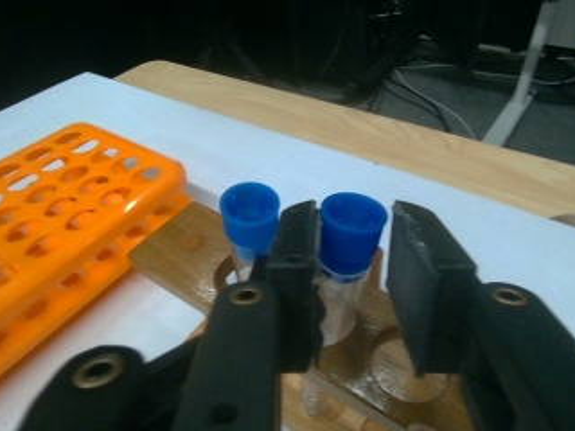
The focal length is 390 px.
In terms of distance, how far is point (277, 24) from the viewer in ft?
4.564

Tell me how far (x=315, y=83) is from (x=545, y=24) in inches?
31.86

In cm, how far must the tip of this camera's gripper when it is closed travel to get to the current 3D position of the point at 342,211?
2.6

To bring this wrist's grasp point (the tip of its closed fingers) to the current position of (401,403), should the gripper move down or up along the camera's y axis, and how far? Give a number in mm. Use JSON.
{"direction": "down", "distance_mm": 42}

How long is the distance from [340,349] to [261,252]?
3.6 centimetres

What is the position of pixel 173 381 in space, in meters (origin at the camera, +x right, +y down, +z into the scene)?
(-0.018, 0.027, 0.064)

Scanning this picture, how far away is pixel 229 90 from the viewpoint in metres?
0.469

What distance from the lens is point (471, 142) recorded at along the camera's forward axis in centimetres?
34.4

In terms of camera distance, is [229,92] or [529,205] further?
[229,92]

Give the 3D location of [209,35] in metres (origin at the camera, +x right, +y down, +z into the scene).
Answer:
(-0.280, -0.653, 1.429)

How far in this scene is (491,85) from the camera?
1.615 metres

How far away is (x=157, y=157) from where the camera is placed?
259 mm

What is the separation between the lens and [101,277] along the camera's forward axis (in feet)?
0.754

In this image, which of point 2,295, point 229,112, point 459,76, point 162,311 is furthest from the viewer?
point 459,76

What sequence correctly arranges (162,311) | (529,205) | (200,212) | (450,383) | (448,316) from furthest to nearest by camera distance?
(529,205), (162,311), (200,212), (450,383), (448,316)

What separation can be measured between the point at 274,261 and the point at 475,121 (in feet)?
5.201

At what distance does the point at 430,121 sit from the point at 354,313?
151.1 cm

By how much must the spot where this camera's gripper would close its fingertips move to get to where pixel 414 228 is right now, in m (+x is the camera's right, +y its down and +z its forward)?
(0.010, -0.003, -0.029)

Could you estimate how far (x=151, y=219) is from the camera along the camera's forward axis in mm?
256

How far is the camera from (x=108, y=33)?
46.71 inches

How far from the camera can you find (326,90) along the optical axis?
1.543m

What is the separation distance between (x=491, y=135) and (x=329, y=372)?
1429 mm

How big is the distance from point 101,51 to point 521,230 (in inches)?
50.04

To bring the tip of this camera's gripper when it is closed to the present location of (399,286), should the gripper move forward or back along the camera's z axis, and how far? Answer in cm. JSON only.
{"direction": "back", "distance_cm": 2.4}

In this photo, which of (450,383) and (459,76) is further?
(459,76)

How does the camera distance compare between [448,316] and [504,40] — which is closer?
[448,316]

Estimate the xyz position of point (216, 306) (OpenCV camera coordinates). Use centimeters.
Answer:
(-1.2, 1.5, 6.6)
